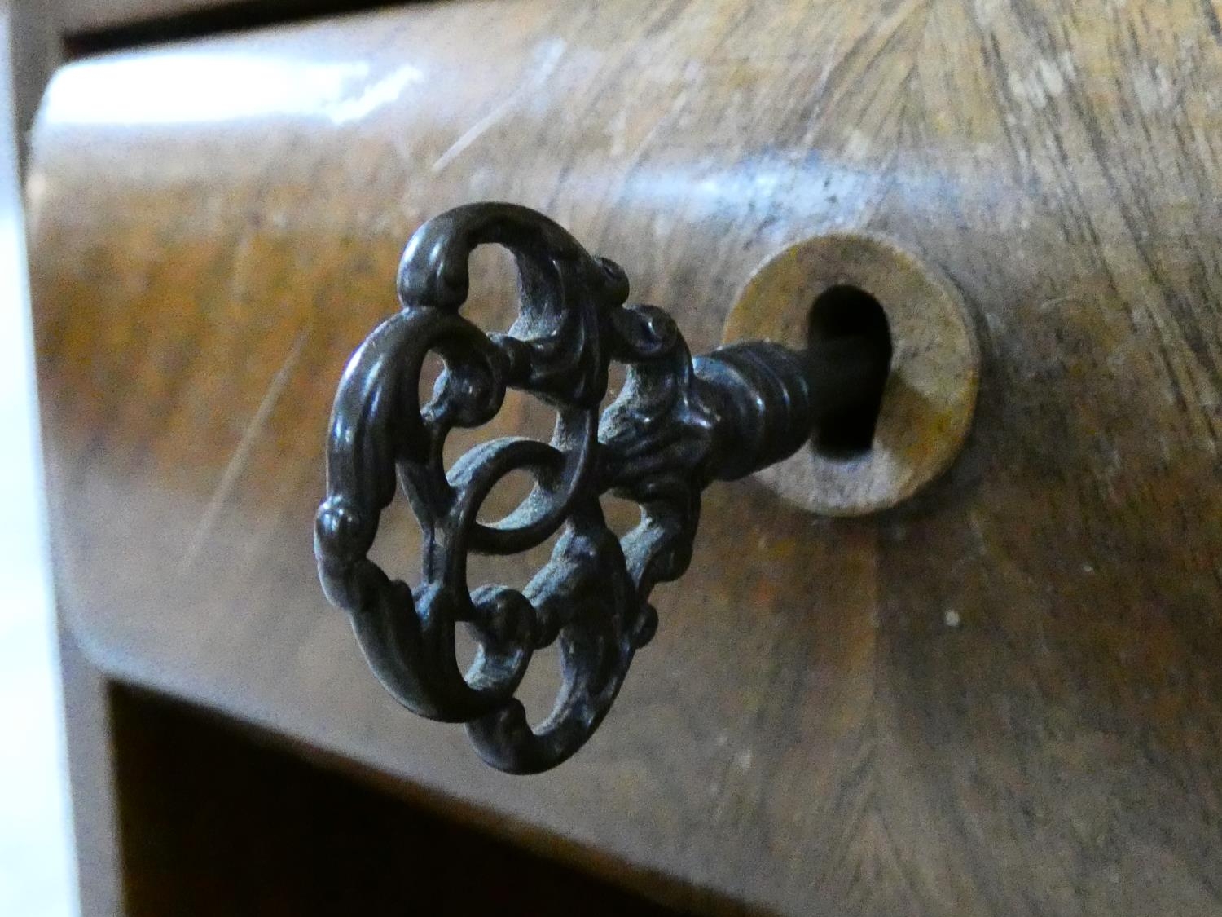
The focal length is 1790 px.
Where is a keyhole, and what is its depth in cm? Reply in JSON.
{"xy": [848, 368], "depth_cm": 14.6}
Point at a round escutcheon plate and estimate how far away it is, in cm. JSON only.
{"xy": [911, 378], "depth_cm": 14.7}
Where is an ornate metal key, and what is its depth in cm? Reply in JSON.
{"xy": [569, 472], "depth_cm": 12.5}
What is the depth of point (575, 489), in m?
0.124
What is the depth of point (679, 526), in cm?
13.4
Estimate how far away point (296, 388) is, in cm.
19.3
